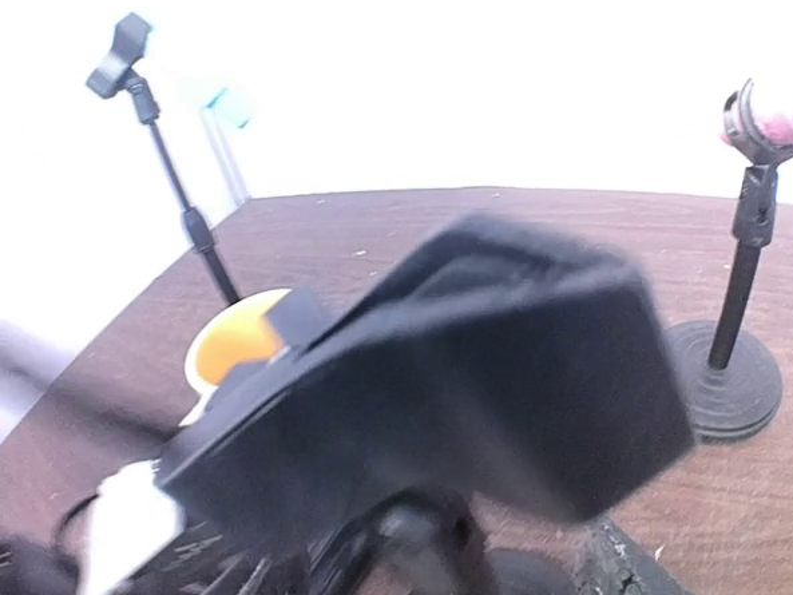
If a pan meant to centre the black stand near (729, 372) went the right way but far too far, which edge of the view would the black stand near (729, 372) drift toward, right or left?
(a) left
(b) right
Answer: a
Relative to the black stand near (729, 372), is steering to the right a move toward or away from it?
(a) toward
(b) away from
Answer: a
